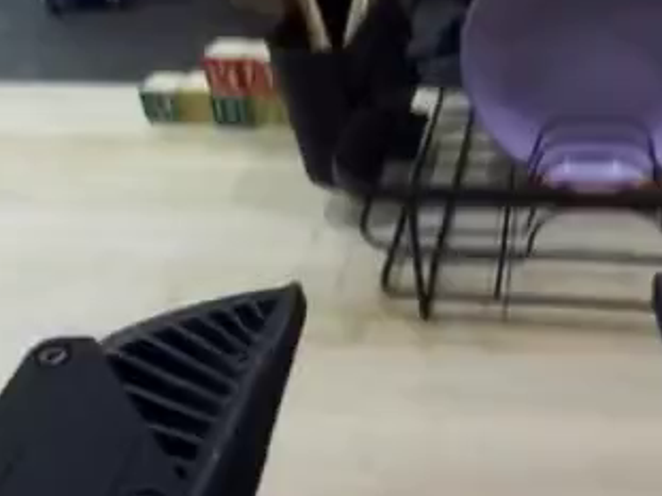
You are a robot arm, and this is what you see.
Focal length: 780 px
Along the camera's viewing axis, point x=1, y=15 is 379 cm out.
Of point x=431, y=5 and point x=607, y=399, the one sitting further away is point x=431, y=5.
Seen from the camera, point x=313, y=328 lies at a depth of 44 cm.
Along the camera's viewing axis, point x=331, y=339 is 43 cm out.
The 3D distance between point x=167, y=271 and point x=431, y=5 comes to 313 cm.
